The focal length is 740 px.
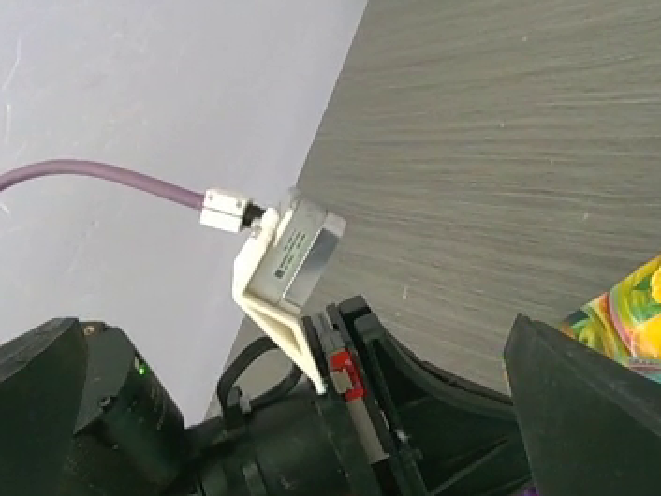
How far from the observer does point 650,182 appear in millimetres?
424

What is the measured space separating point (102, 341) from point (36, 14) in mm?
537

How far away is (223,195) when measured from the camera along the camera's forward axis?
31.4 cm

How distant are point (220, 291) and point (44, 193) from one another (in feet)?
0.71

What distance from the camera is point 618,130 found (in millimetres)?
456

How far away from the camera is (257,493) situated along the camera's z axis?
289mm

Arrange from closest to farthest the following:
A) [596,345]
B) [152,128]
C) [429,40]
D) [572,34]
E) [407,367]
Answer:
[407,367] < [596,345] < [572,34] < [429,40] < [152,128]

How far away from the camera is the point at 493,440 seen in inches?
12.32

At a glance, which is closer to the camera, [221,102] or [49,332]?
[49,332]

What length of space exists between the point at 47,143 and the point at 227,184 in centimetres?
19.3

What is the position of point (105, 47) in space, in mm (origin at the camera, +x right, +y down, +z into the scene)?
(-225, -200, 726)

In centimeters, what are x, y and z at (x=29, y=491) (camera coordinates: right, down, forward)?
(-4.9, 4.0, 11.8)

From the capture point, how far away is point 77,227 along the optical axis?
0.74m

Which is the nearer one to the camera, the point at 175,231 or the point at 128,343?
the point at 128,343

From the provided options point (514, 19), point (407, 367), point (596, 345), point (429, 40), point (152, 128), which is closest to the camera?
point (407, 367)

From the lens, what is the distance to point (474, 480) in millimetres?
316

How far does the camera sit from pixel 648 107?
0.44 metres

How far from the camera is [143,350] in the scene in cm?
78.6

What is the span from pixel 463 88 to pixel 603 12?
5.12 inches

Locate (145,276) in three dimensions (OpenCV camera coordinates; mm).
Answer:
(-197, 30, 776)

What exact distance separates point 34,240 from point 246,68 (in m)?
0.29

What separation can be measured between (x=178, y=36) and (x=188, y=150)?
0.12 meters

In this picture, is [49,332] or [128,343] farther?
[128,343]
